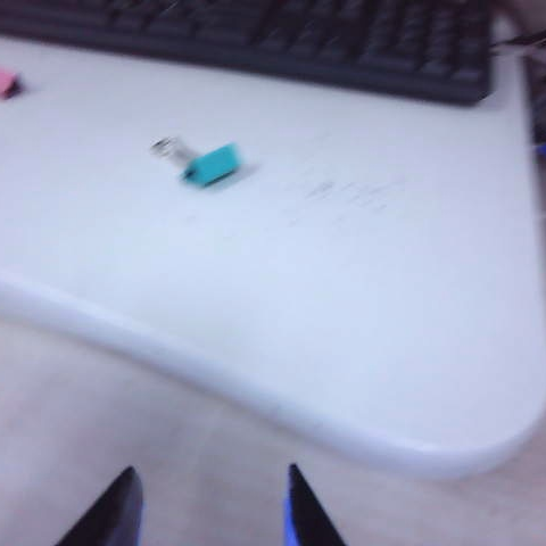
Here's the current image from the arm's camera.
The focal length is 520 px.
remaining stroke from the gripper tips to the teal clip seen at (211, 165)	7 in
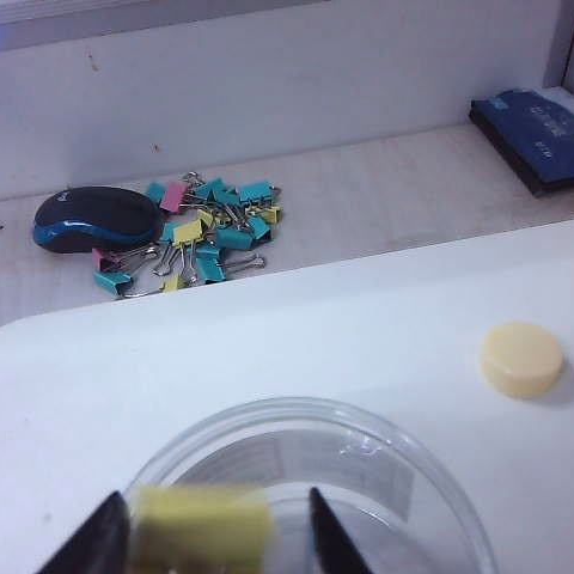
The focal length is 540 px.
remaining stroke from the gripper tips to the mouse seen at (97, 219)	12 in
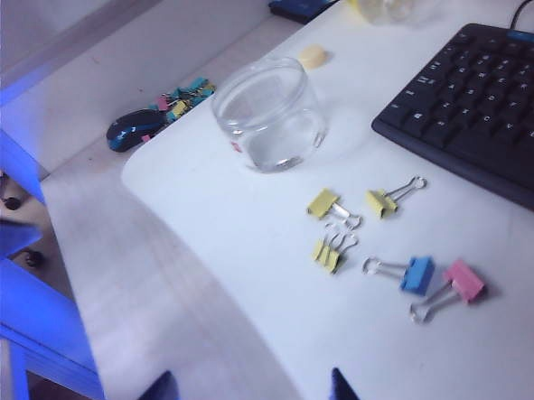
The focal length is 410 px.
remaining stroke from the gripper tips to the yellow clips seen at (330, 254)	8 in
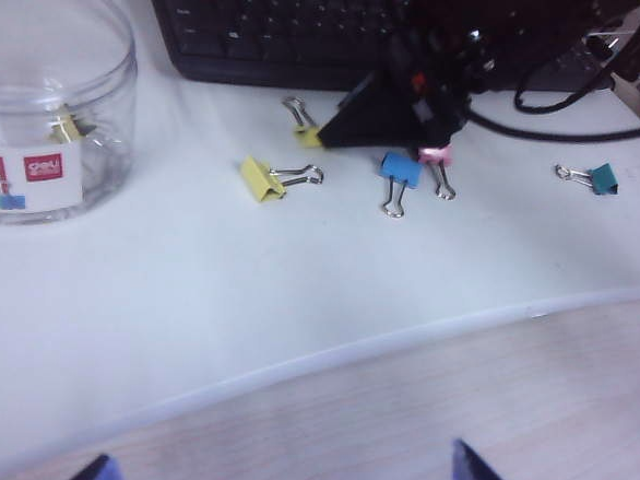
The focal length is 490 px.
remaining stroke from the gripper tips to the blue clip seen at (399, 168)	10 in
